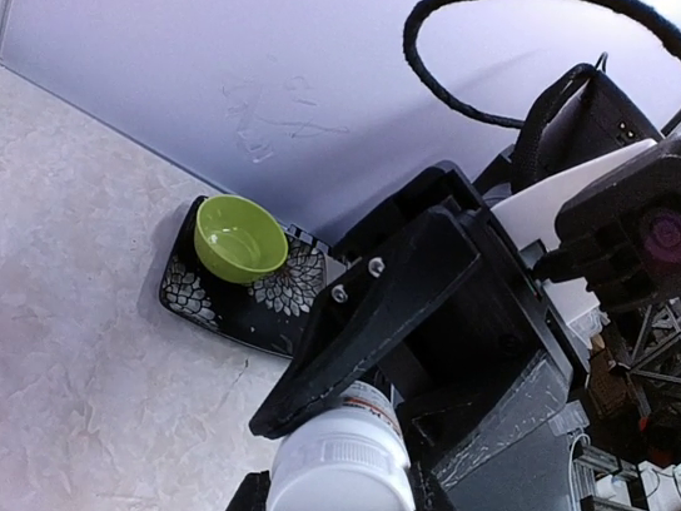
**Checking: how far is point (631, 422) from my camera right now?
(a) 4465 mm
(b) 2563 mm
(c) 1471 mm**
b

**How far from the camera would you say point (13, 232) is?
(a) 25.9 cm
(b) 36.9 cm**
b

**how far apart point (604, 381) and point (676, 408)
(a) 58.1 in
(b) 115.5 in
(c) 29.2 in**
c

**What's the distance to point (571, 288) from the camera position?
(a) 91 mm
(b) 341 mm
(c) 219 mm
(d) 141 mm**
d

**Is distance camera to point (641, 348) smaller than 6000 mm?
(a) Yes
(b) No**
a

